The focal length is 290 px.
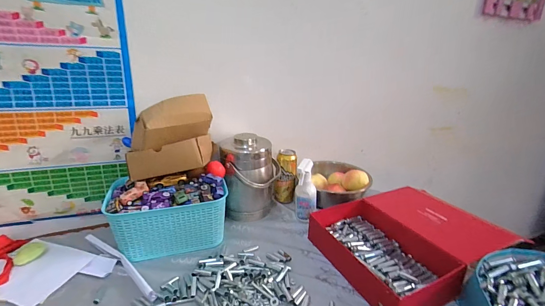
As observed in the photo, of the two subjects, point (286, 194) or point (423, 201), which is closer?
point (423, 201)

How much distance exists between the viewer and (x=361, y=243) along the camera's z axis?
2.296 ft

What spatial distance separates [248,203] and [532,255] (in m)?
0.656

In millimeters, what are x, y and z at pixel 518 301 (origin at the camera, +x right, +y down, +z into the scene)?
(396, 239, 466)

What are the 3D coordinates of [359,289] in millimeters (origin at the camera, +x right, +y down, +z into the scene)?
(180, 282, 597)

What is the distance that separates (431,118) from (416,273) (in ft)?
3.186

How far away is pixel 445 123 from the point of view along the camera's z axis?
1304mm

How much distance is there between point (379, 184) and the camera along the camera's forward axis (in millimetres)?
1715

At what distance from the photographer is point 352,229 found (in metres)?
0.769

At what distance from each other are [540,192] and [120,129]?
231.9 cm

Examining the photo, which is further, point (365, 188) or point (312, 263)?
point (365, 188)

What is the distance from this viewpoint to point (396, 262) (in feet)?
2.118

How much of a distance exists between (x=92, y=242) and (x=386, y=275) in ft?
2.269

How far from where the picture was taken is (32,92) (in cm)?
67.4

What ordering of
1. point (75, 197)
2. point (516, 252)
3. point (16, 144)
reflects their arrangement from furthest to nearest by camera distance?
point (75, 197)
point (16, 144)
point (516, 252)

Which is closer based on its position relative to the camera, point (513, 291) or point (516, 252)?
point (513, 291)

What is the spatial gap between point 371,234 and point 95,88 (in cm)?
78.9

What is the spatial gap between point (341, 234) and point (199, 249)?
14.23 inches

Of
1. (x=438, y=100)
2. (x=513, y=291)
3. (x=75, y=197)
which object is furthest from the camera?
(x=438, y=100)

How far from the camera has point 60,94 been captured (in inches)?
27.38

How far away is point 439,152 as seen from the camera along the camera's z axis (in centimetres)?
135.7

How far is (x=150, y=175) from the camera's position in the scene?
0.696 metres

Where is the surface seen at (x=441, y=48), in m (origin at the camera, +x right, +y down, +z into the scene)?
(0.736, -0.457, 1.260)
